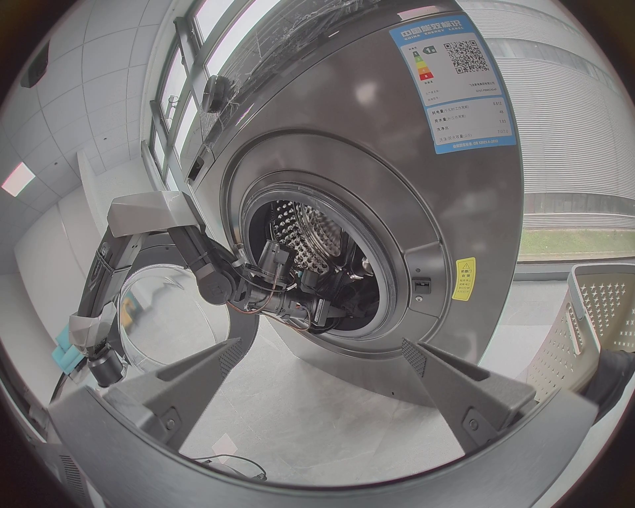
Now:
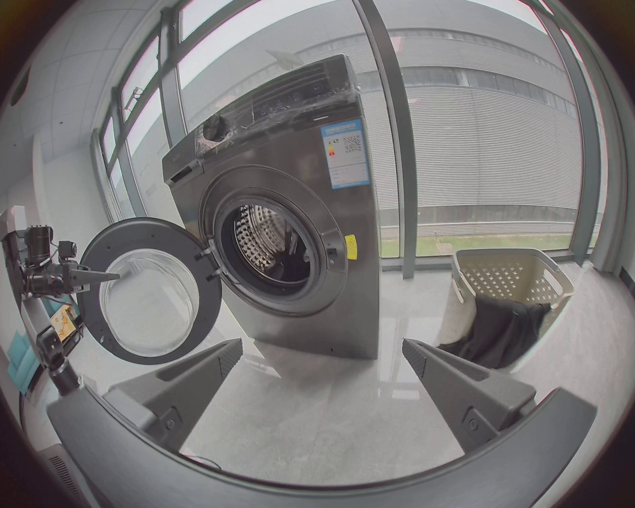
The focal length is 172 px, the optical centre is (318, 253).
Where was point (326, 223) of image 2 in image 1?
[420, 230]
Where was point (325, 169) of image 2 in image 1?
[419, 109]
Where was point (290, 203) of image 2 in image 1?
[343, 191]
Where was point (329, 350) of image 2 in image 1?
[388, 392]
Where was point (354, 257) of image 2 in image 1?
[466, 297]
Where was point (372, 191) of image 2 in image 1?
[521, 162]
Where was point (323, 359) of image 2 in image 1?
[380, 398]
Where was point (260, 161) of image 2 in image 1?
[282, 122]
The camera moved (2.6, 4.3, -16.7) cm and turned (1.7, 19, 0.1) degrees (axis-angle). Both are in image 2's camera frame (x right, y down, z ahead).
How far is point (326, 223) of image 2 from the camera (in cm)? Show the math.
Match in image 1: (420, 230)
Lens distortion: too large to triangulate
Depth by eye ≈ 34.3 cm
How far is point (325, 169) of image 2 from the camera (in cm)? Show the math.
Match in image 1: (419, 109)
Lens distortion: too large to triangulate
Depth by eye ≈ 28.3 cm
